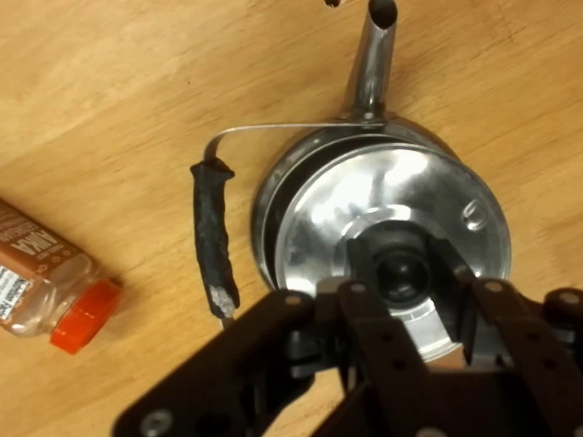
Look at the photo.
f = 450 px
The 3D distance between the teapot near [263, 224] and the red cap near [87, 317] comes to 118 millimetres.
The depth of the lid near [353, 188] is 167 millimetres.
The estimated depth of the teapot near [263, 224] from the camera is 191 millimetres.
